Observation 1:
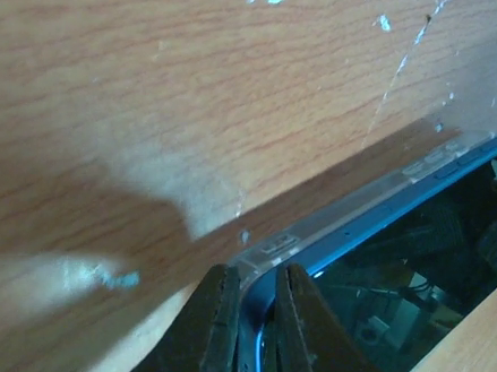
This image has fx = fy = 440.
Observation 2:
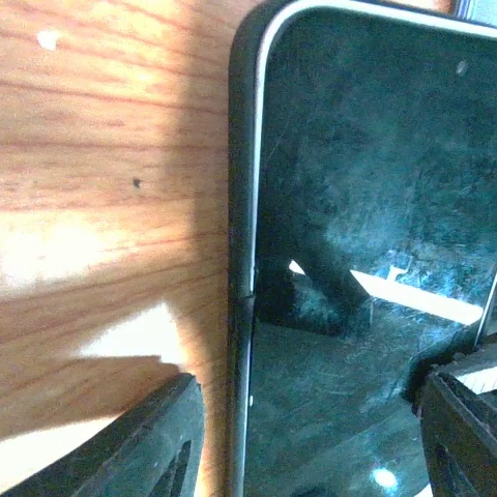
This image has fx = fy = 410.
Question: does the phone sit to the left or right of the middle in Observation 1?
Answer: Right.

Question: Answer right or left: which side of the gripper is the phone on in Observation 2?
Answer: Right.

